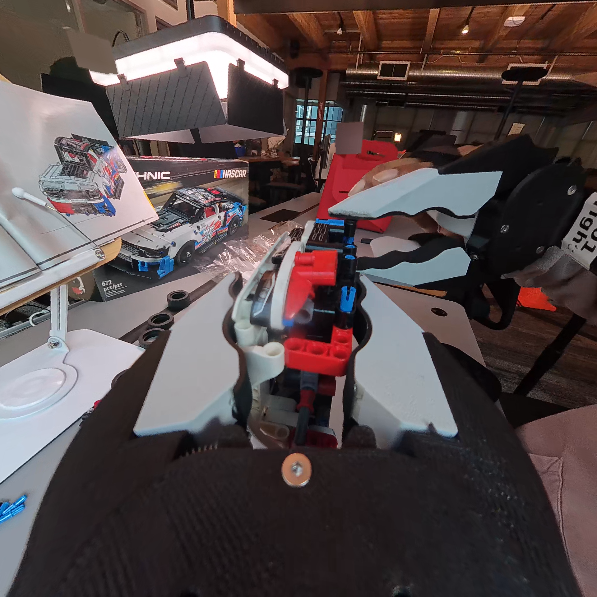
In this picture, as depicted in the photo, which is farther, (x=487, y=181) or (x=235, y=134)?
(x=235, y=134)

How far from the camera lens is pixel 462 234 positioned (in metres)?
0.191

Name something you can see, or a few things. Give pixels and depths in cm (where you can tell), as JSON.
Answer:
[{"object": "clear plastic bag", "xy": [232, 255]}, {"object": "instruction booklet", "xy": [64, 181], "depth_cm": 32.0}, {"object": "part-built lego car", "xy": [310, 290], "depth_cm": 9.7}]

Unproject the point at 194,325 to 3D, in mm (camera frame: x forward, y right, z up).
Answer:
(94, -39, -10)

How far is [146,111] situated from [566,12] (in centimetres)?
686.3

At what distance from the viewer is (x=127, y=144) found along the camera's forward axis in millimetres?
548

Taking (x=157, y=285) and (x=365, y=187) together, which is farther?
(x=157, y=285)

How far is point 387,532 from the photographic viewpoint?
0.139 ft

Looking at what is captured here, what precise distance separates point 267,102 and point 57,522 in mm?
540

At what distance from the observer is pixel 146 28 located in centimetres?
358.2

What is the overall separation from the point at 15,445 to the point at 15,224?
235 mm

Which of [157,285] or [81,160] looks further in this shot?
[157,285]

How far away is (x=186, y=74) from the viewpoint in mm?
350

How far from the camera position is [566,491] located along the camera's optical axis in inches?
9.94

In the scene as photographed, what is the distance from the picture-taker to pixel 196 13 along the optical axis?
163.76 inches

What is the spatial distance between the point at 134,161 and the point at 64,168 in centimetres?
15.1

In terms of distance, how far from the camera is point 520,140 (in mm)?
137

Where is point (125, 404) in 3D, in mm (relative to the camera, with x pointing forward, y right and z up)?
(66, -46, -28)
